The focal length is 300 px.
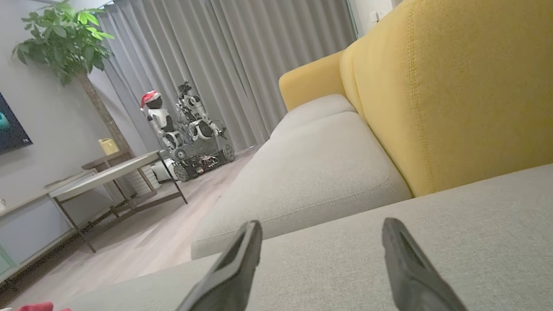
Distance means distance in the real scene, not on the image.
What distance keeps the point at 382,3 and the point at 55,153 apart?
3.011 meters

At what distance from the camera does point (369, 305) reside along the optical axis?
0.261 metres

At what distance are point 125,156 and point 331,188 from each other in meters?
3.083

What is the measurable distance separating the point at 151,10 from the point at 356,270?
4291 millimetres

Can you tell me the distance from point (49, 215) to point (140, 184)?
107.4 centimetres

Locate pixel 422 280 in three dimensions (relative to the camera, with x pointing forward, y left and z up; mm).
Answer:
(72, -39, -33)

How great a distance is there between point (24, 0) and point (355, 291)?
433.2 centimetres

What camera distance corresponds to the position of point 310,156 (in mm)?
942

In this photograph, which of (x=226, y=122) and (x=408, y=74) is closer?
(x=408, y=74)

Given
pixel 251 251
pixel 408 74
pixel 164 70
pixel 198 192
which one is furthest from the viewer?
pixel 164 70

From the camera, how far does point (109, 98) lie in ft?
13.081

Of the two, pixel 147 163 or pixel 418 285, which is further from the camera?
pixel 147 163

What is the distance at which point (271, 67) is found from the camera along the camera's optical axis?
384.1cm

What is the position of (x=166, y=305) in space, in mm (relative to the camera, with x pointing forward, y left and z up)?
(418, 156, -212)

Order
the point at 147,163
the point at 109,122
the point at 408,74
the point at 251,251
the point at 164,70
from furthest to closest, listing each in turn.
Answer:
the point at 164,70
the point at 109,122
the point at 147,163
the point at 408,74
the point at 251,251

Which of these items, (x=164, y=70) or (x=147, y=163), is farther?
(x=164, y=70)

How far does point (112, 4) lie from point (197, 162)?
2.110m

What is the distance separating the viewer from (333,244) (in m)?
0.392

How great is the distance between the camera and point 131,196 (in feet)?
10.855

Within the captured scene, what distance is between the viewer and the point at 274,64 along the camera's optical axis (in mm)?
3827

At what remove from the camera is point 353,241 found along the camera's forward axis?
0.381 meters

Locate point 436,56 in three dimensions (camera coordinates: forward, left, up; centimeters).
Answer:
(50.6, -27.0, 16.8)

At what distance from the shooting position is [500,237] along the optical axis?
27.9cm
